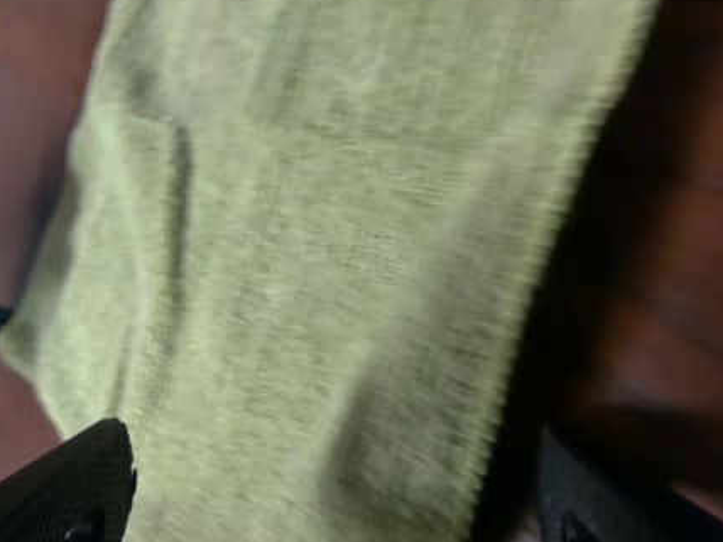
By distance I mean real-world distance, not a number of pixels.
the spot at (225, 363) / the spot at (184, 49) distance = 14.3cm
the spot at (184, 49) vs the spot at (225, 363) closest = the spot at (225, 363)
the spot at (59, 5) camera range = 39.5cm
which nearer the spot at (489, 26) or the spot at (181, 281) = the spot at (489, 26)
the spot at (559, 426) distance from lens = 9.9cm
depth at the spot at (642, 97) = 10.0cm
